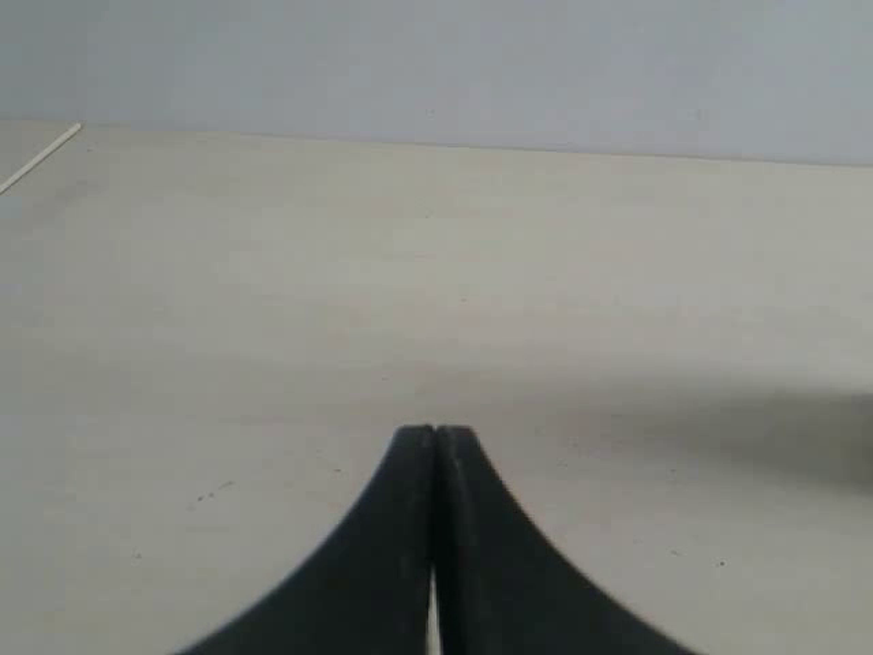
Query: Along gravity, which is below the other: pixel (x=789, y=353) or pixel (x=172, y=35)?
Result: Pixel (x=789, y=353) is lower.
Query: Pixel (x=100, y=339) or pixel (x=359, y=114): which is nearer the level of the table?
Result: It's pixel (x=100, y=339).
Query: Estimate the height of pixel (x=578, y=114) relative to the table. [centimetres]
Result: Its height is 4.2 centimeters.
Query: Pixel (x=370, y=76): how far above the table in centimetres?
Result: Its height is 6.7 centimeters.
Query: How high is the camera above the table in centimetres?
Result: The camera is at 26.9 centimeters.
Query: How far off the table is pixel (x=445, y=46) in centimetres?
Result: It's 9.9 centimeters up.
